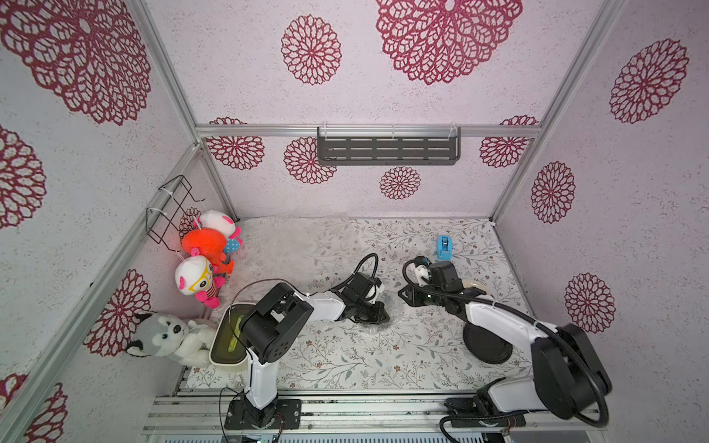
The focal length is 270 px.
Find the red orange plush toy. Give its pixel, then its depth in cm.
(207, 243), 89.8 cm
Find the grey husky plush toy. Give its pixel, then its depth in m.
(188, 343), 0.772 m
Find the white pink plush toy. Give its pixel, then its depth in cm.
(219, 221), 96.1 cm
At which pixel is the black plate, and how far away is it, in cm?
(484, 352), 84.2 cm
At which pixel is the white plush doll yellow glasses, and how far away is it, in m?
(194, 275), 0.814 m
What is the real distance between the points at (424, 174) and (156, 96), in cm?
92.2
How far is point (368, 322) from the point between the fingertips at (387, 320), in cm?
10.5
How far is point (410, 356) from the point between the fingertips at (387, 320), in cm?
13.1
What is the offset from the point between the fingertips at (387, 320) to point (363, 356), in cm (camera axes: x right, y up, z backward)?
-8.5, -9.5, 6.1
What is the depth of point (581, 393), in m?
0.436
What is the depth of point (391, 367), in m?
0.838
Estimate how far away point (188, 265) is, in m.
0.827
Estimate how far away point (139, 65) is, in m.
0.724
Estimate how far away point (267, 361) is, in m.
0.502
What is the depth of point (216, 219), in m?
0.959
